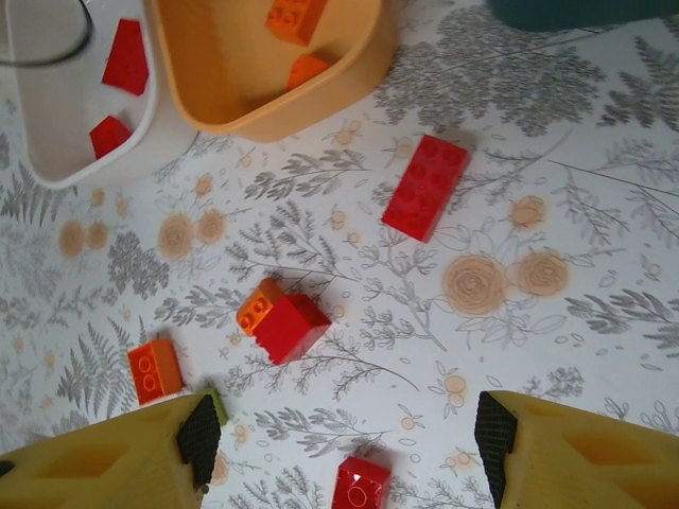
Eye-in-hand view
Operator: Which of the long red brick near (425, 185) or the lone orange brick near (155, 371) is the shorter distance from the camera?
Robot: The long red brick
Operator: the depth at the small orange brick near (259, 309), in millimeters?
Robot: 296 mm
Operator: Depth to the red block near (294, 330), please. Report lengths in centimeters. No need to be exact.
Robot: 28 cm
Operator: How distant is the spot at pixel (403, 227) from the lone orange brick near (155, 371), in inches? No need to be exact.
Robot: 10 in
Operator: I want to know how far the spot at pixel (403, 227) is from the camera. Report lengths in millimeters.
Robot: 268 mm
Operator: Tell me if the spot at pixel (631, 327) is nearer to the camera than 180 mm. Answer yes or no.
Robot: No
